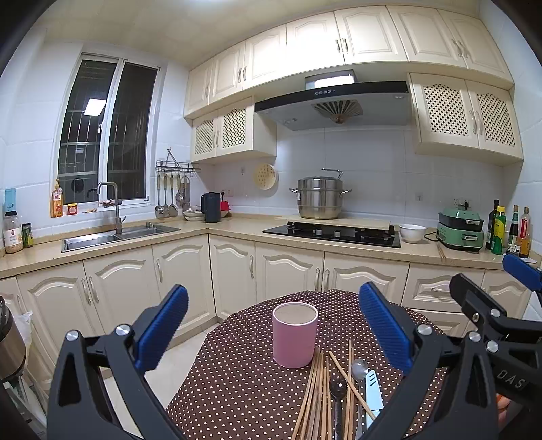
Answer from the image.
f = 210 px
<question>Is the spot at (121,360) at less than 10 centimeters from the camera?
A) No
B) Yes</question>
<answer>B</answer>
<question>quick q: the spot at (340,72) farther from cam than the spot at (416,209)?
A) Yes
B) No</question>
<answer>B</answer>
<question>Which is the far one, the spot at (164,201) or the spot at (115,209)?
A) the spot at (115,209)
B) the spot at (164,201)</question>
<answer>B</answer>
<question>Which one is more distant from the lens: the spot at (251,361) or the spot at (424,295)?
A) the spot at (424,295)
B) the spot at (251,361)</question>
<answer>A</answer>
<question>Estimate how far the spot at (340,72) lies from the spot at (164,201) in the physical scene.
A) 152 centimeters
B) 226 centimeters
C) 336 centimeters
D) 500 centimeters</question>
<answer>A</answer>
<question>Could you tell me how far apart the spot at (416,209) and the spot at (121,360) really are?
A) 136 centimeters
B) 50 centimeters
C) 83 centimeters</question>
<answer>A</answer>
